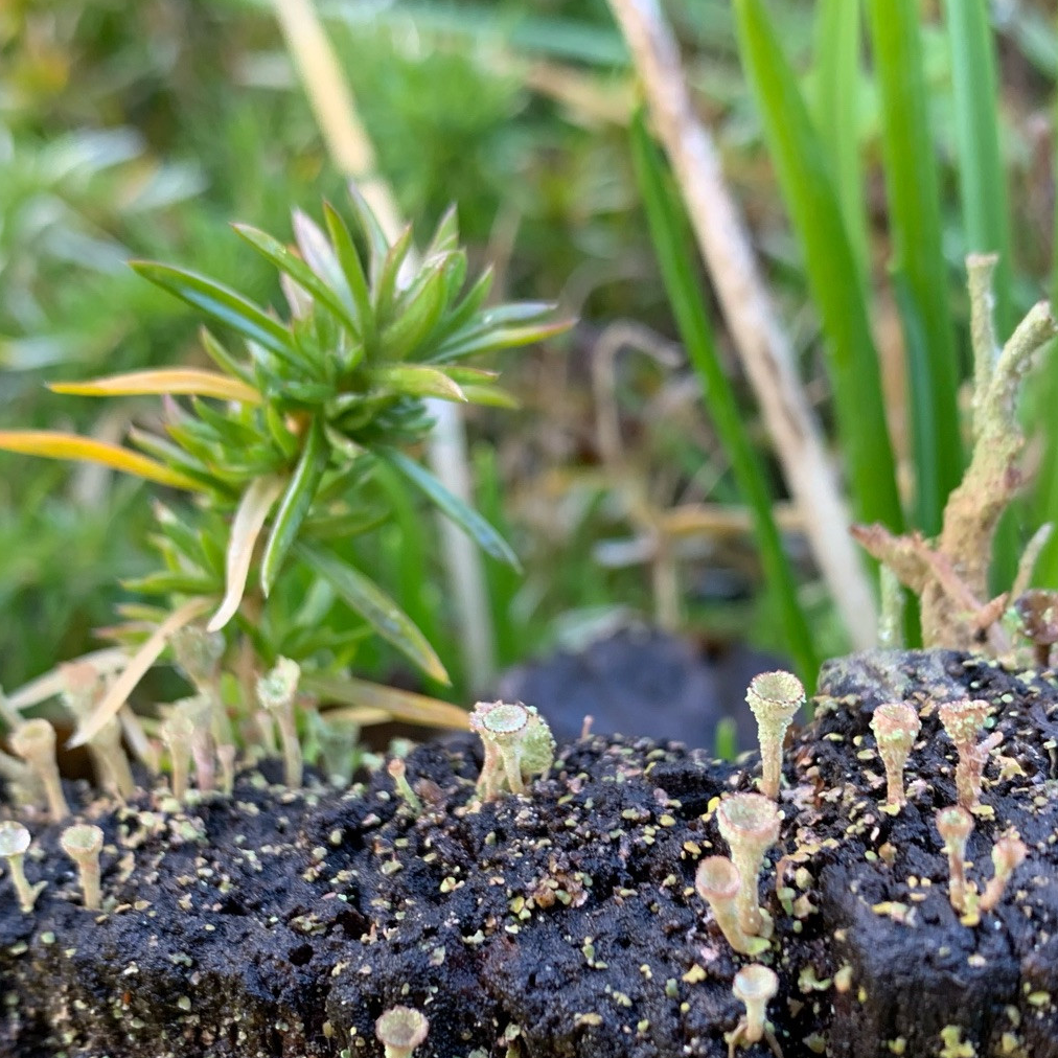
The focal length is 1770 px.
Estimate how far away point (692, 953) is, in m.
0.115
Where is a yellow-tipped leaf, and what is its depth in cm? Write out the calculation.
Pixel: (164, 384)
Edges: (49, 384), (256, 390)
Apparent size = √((256 − 49)² + (390 − 384)²) = 207 px
Actual size ≈ 1.6 cm
Depth = focal length × actual size / apparent size = 1770 × 1.6 / 207 = 13.7 cm
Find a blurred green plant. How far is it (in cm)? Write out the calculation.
Pixel: (302, 440)
Edges: (89, 729), (449, 214)
Apparent size = √((449 − 89)² + (729 − 214)²) = 628 px
Actual size ≈ 5.0 cm
Depth = focal length × actual size / apparent size = 1770 × 5.0 / 628 = 14.1 cm
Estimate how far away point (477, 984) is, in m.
0.117
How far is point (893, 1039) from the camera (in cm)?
10.8
